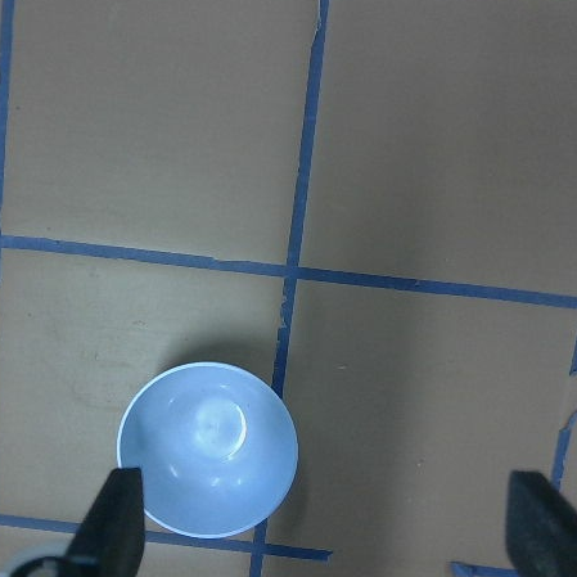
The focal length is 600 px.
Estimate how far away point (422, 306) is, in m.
0.485
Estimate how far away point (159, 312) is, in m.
0.493
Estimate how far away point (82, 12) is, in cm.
46.2
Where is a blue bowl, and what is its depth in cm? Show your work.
Location: (208, 433)
Endpoints: (166, 372), (253, 526)
Span in the image = √((253 − 166)² + (526 − 372)²) = 177 px
Actual span ≈ 13.4 cm
Distance from the camera = focal length × actual span ÷ span in the image = 600 × 13.4 ÷ 177 = 45.4 cm
